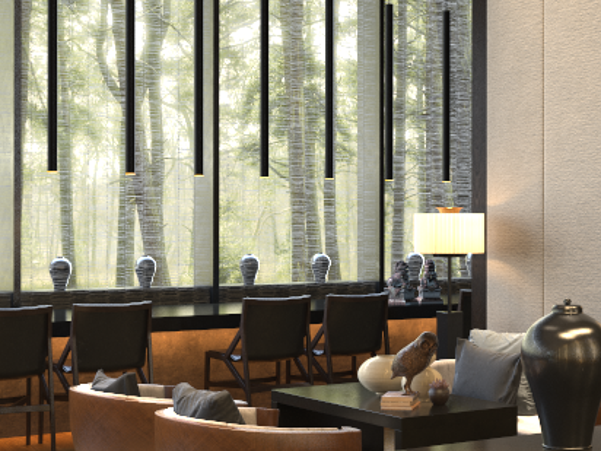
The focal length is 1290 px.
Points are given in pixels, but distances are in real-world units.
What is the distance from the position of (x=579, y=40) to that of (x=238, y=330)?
2770 mm

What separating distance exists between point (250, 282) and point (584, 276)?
13.9ft

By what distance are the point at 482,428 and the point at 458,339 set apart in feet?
3.83

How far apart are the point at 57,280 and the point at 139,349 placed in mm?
2031

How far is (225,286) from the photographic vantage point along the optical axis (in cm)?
998

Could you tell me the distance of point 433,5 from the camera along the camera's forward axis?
87.9ft

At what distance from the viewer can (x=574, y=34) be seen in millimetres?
6374

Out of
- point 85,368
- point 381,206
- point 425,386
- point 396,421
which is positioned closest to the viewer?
point 396,421

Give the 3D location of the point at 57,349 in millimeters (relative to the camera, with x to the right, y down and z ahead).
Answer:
(-1456, 749, 8006)

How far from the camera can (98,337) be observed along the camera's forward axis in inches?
289

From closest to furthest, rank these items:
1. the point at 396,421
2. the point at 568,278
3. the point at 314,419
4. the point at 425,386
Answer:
the point at 396,421, the point at 425,386, the point at 314,419, the point at 568,278

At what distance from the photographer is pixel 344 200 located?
10500 millimetres

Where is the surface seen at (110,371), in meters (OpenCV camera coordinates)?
(-1.06, 0.82, 7.43)

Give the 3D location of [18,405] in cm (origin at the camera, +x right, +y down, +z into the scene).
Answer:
(-153, 98, 726)

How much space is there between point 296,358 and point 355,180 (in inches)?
108

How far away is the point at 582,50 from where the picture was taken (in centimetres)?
632

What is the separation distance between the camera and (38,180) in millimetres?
9257

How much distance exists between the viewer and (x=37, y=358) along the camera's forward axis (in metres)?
7.19

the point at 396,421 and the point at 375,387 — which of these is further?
the point at 375,387

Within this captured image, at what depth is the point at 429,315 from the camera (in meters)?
8.96

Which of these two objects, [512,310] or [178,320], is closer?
[512,310]

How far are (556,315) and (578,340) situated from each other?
0.44 ft
